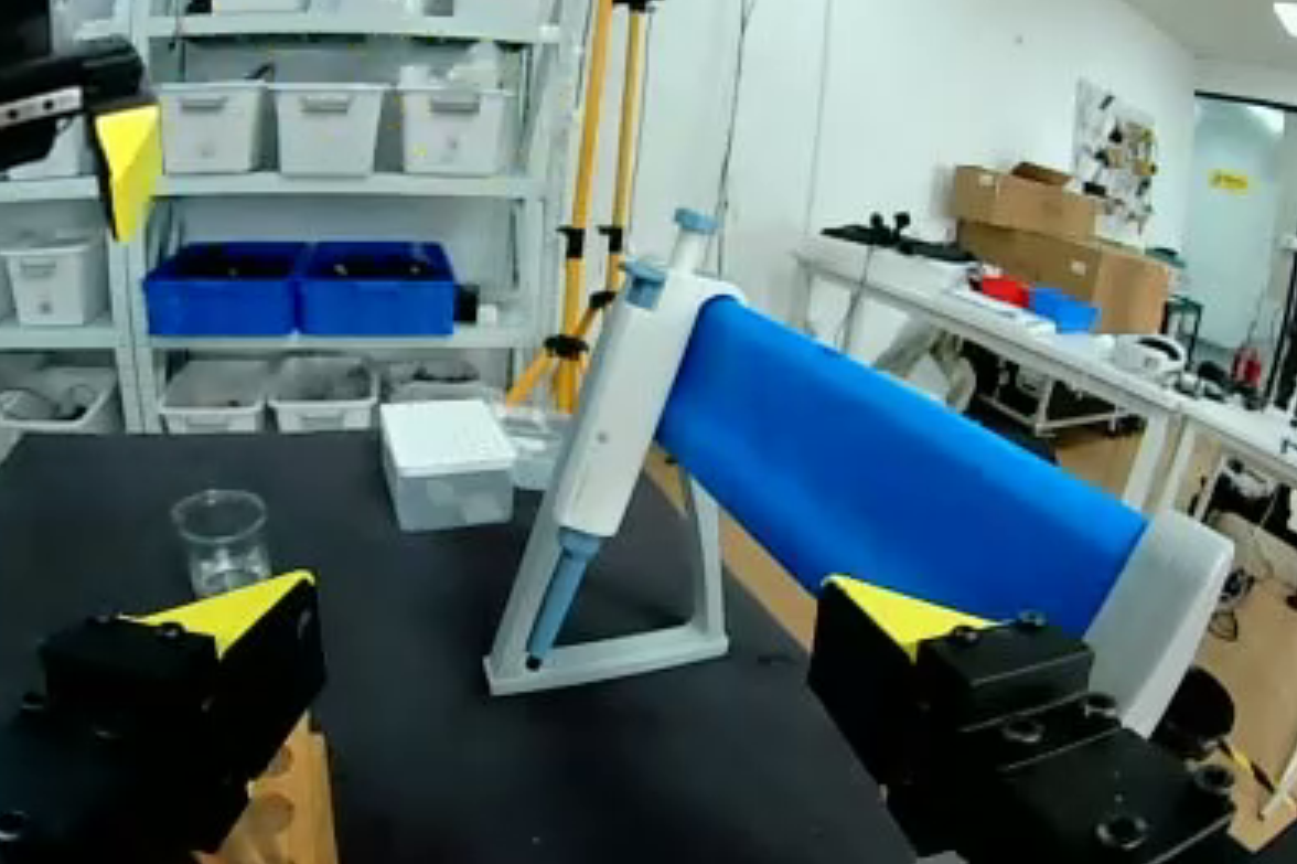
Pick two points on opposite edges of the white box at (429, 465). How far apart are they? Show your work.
Real size ≈ 10.6 cm
Endpoints: (385, 470), (510, 457)
Size in the image = sqrt((510 - 385)^2 + (470 - 457)^2) = 126 px
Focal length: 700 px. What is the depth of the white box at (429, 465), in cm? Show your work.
Distance = focal length * real size / size in the image = 700 * 10.6 / 126 = 58.9 cm
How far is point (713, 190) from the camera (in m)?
2.62
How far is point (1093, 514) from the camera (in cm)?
12.1
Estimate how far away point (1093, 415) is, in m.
2.67
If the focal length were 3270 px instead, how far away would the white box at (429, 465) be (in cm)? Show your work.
Distance = focal length * real size / size in the image = 3270 * 10.6 / 126 = 275.1 cm
